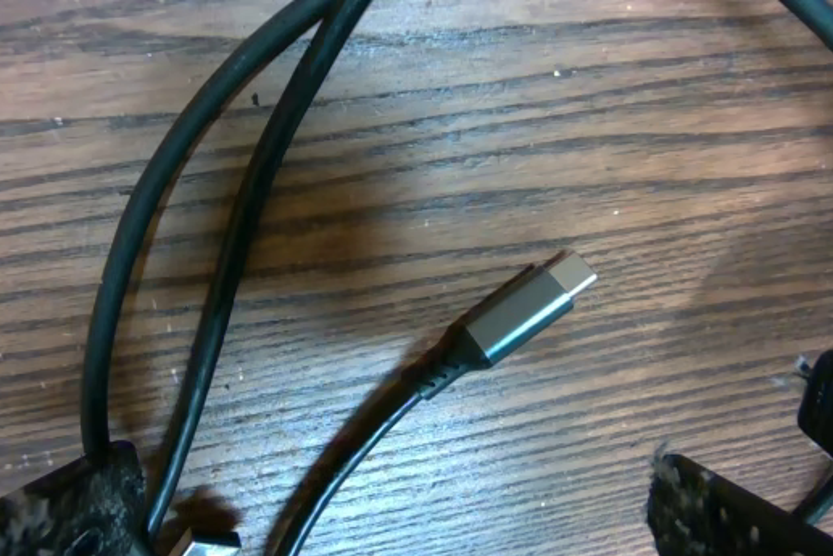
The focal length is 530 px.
The blue-tongued USB plug at [203, 555]: lateral and vertical shift needed to align the TCP? I need it in cm. Number only. Positive means right and down. (-4.1, +2.6)
side-to-side offset of the grey plug at [530, 307] from fingertips
I need it in cm. Number only. Count right as positive. +2.6
